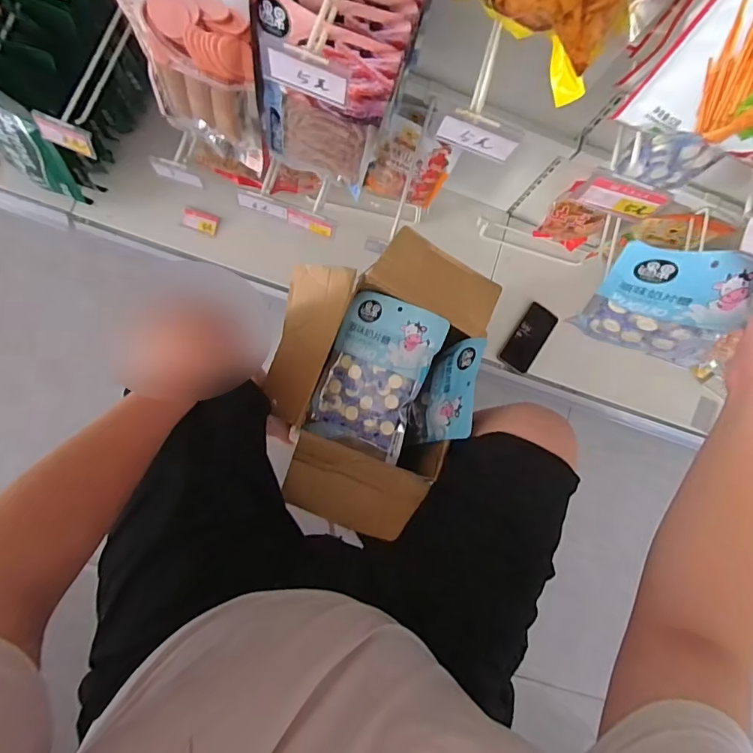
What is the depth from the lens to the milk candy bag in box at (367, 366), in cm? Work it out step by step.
Edge pixels: (406, 304), (350, 445)
True span parallel to the image plane ≈ 23.5 cm
Apparent span = √((406 − 350)² + (445 − 304)²) = 152 px
Focal length ≈ 470 px
Distance = focal length × true span / apparent span = 470 × 23.5 / 152 = 72.7 cm
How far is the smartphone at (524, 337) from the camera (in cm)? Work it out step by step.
Edge pixels: (546, 308), (509, 368)
True span parallel to the image plane ≈ 16.0 cm
Apparent span = √((546 − 509)² + (368 − 308)²) = 70 px
Distance = focal length × true span / apparent span = 470 × 16.0 / 70 = 107.4 cm
